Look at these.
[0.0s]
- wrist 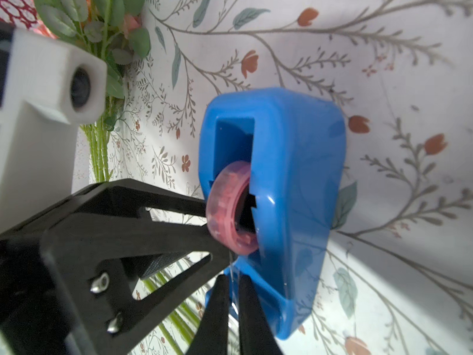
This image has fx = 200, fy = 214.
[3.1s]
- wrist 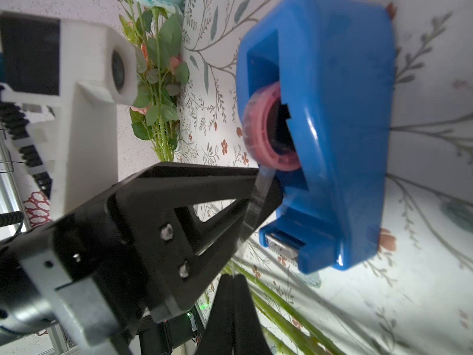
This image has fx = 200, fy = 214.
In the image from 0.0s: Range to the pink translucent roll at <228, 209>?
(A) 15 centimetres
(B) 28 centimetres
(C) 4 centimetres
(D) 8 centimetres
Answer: (D) 8 centimetres
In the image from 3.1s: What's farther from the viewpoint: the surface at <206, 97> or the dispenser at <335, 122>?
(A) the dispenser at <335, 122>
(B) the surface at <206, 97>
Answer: (B) the surface at <206, 97>
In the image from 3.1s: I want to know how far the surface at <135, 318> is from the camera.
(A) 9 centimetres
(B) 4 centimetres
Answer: (A) 9 centimetres
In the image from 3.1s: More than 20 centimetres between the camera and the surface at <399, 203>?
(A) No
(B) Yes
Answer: (A) No
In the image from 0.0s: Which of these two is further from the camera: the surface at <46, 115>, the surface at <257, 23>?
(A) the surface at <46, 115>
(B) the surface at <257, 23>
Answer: (B) the surface at <257, 23>
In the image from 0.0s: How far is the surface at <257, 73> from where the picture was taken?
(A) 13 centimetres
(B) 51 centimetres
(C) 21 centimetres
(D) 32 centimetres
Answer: (A) 13 centimetres
